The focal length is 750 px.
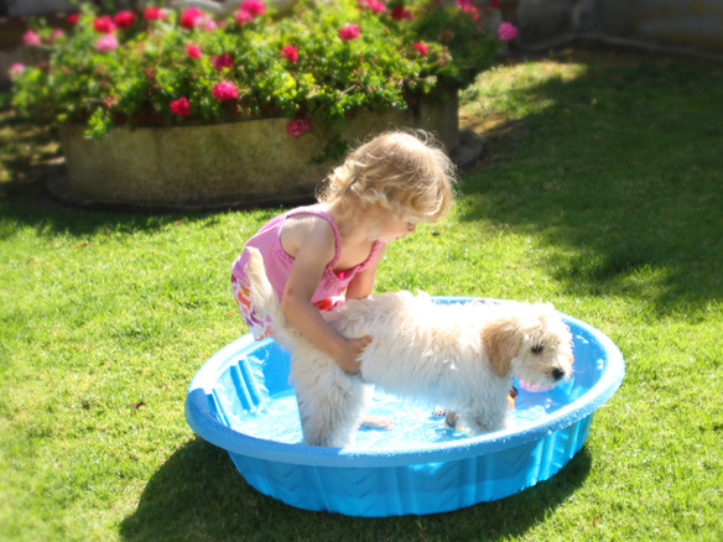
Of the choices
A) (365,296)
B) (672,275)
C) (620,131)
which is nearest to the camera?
(365,296)

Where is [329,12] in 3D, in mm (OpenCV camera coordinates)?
(-346, -2841, 8307)

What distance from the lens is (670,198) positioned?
6.49m

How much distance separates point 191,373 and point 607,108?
6503 mm

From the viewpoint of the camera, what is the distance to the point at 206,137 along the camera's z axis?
7.05 metres

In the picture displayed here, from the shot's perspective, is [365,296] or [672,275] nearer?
[365,296]

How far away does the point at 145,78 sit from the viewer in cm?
699

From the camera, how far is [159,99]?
22.6 ft

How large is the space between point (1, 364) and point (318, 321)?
1.55 m

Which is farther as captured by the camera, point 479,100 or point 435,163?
point 479,100

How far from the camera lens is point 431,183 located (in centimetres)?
308

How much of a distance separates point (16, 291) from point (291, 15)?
647cm

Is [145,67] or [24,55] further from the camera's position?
[24,55]

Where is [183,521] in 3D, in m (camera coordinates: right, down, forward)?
(-0.71, 1.01, 3.04)

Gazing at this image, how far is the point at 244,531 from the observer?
298 centimetres

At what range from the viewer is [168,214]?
6969 millimetres

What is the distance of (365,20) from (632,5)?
566 centimetres

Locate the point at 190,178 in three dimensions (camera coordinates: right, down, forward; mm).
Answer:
(-1626, -875, 7192)

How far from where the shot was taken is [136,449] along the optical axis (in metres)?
3.60

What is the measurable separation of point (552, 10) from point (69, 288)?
942 cm

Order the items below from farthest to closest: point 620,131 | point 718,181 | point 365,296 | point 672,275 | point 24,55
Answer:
point 24,55
point 620,131
point 718,181
point 672,275
point 365,296

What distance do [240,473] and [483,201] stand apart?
4.05 meters

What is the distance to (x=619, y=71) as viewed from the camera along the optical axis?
10.2 meters
